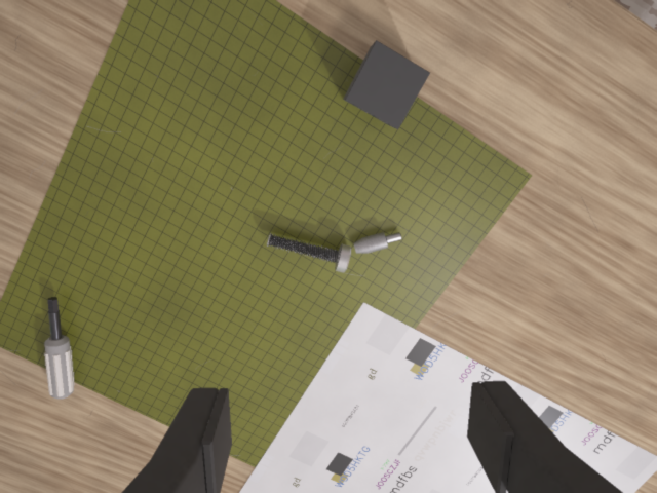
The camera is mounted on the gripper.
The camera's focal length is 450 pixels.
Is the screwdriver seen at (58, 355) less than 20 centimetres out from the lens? No
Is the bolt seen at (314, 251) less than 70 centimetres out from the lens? Yes
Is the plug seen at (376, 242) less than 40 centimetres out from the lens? Yes
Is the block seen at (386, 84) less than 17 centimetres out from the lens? No
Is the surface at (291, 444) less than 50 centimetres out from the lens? Yes
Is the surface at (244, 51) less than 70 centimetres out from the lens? Yes
